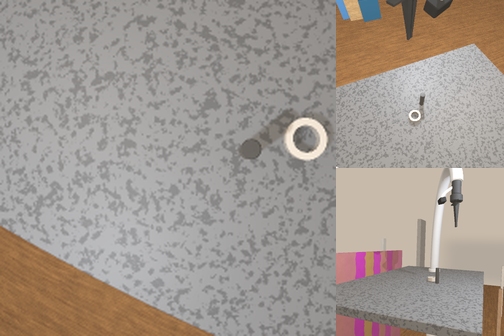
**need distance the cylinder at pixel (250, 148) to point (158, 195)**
Approx. 14.5 cm

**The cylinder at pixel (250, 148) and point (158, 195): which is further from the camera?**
Point (158, 195)

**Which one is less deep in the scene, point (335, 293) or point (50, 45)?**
Point (335, 293)

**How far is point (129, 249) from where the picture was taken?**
Approx. 43.6 cm

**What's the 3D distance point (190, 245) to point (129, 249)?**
Approx. 7.8 cm

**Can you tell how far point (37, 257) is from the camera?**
Approx. 146.9 cm

